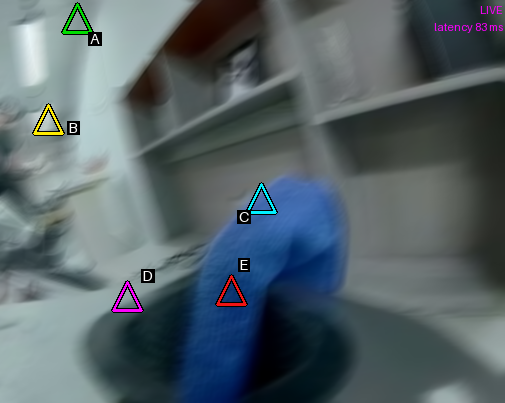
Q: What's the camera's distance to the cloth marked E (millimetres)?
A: 74mm
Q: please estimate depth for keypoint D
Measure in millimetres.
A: 67mm
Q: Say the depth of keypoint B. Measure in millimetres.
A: 2464mm
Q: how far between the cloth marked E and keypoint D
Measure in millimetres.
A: 40mm
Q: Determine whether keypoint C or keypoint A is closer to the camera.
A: keypoint C
